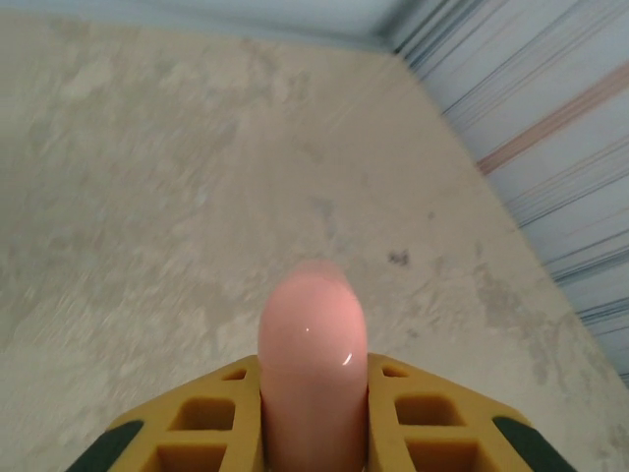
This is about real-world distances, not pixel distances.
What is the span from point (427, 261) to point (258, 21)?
0.364 meters

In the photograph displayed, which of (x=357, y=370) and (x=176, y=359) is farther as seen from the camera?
(x=176, y=359)

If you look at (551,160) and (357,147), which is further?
(551,160)

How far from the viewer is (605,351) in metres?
0.635

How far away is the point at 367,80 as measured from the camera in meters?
0.517

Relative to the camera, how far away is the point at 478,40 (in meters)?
0.625

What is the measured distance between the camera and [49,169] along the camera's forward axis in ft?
0.703

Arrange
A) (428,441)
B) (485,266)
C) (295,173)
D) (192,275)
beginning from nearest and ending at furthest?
1. (428,441)
2. (192,275)
3. (295,173)
4. (485,266)

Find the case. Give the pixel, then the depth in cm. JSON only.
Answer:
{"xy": [313, 354], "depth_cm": 6.8}

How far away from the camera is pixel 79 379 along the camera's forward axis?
0.584 feet

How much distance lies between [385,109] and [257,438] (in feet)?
1.635

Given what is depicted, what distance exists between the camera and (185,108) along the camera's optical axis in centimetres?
29.6

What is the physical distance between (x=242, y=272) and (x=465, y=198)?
381mm

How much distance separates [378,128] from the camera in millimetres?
471

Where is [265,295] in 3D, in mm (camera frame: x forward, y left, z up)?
(262, 31, -40)

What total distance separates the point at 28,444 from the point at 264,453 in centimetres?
14.4

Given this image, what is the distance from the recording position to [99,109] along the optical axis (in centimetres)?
25.1

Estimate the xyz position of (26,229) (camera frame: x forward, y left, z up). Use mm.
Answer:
(193, 145, 3)
